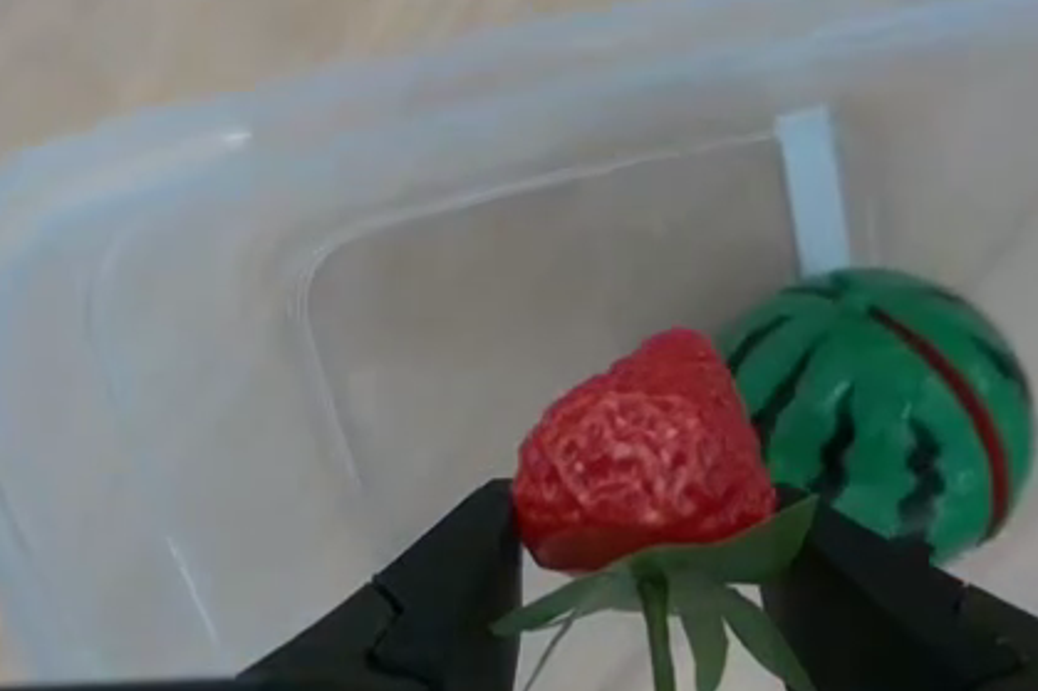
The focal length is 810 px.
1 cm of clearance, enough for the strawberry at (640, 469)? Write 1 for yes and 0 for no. 0
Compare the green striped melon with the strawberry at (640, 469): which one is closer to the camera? strawberry
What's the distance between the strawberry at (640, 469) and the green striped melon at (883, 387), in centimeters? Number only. 6.3
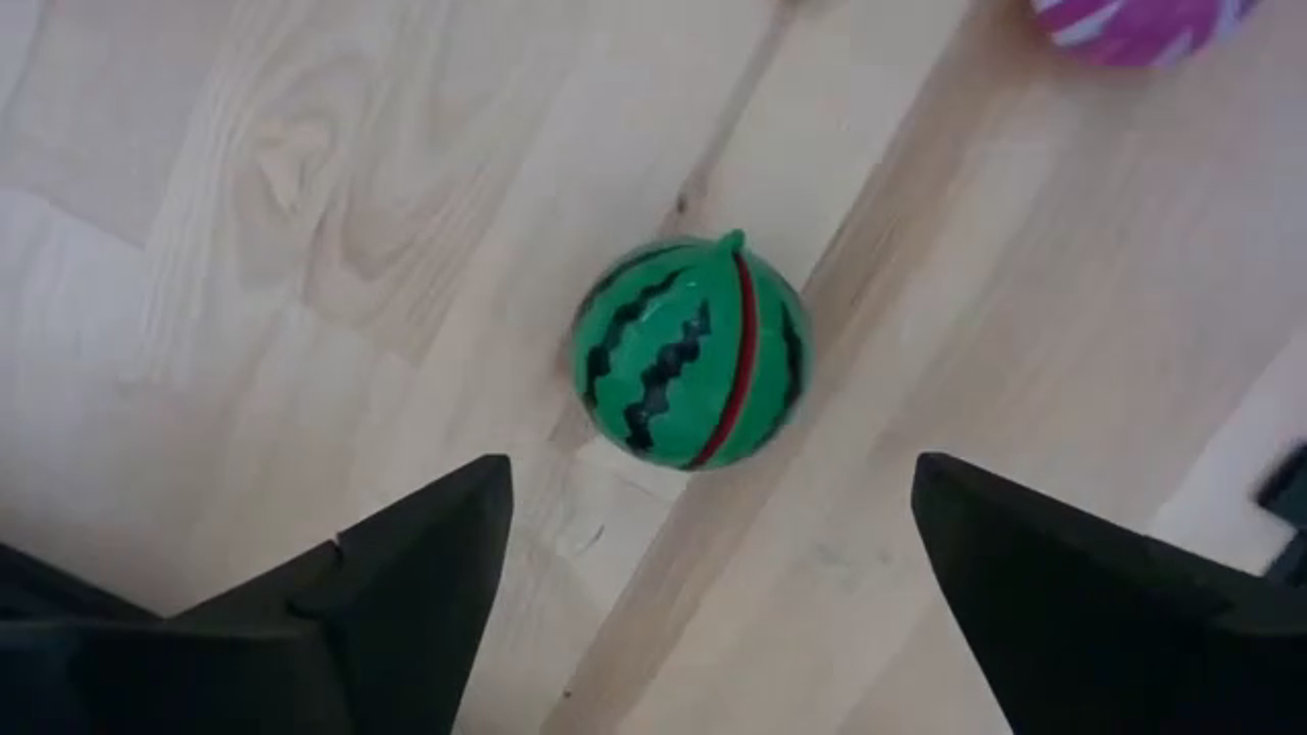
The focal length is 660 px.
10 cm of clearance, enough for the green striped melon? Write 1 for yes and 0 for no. 1
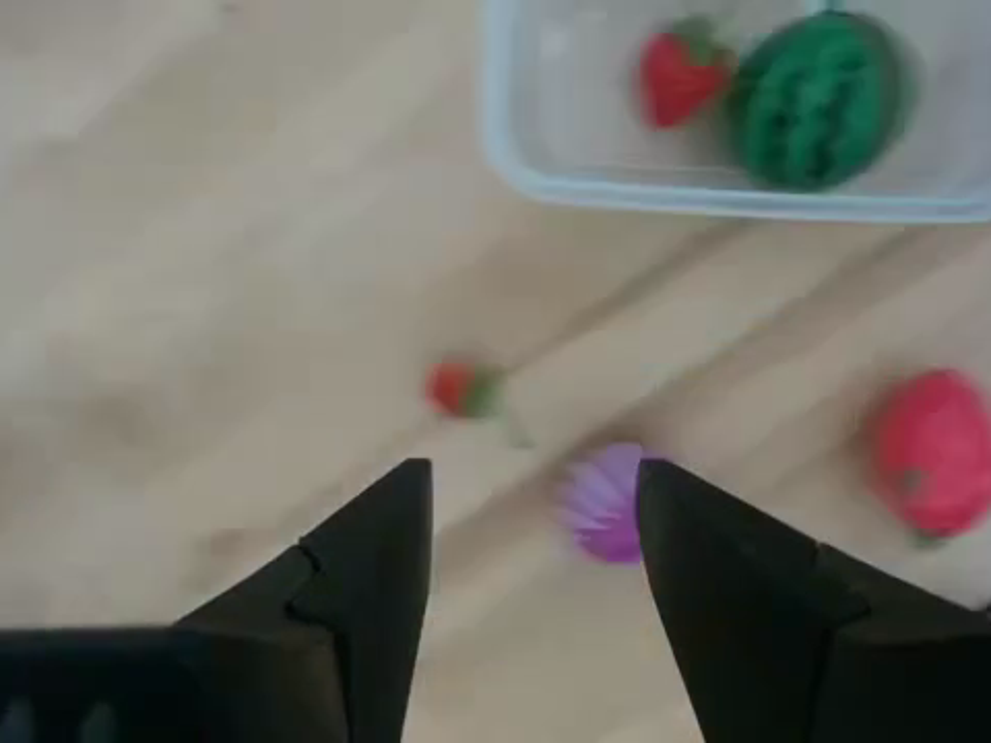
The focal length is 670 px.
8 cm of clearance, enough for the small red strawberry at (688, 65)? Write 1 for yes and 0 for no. 1
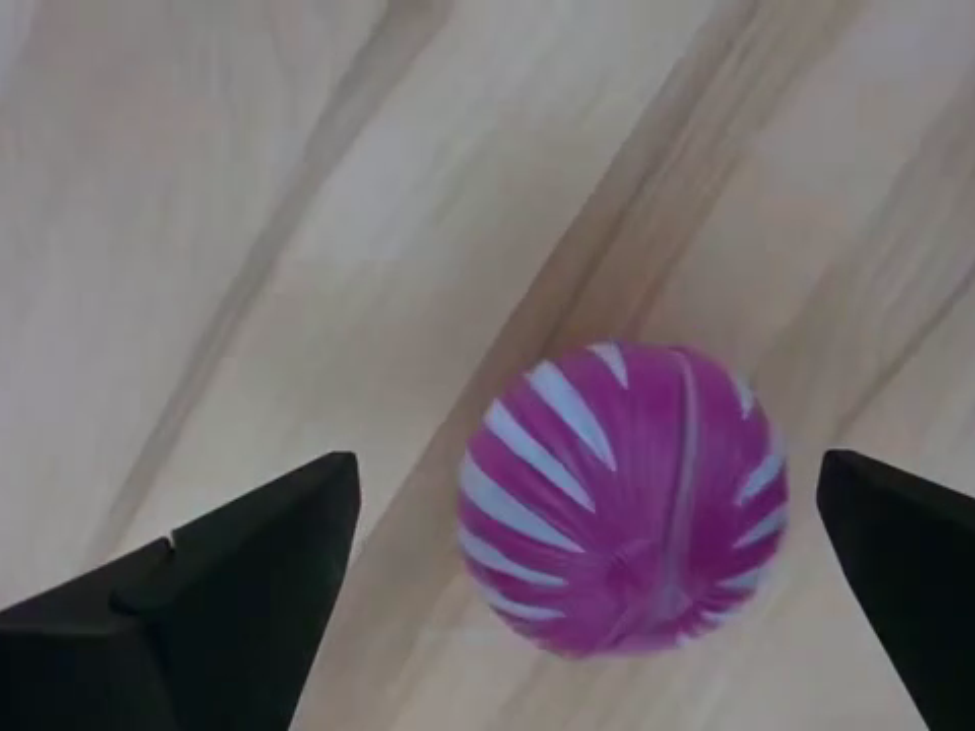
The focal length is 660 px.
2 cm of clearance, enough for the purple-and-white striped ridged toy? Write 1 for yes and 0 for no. 0
